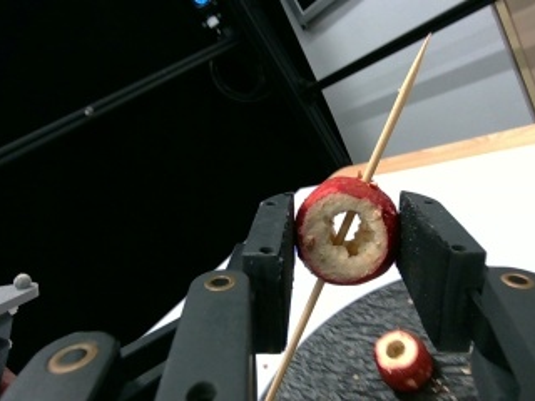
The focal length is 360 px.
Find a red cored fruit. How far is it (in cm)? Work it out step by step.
Location: (350, 263)
Opposite edges: (347, 177), (347, 283)
Size in pixels = 283 - 177 = 106 px
Real size ~ 2.6 cm
Depth = focal length * real size / size in pixels = 360 * 2.6 / 106 = 8.8 cm
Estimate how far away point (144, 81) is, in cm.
124.8
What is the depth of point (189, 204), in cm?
135.3
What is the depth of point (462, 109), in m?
1.439
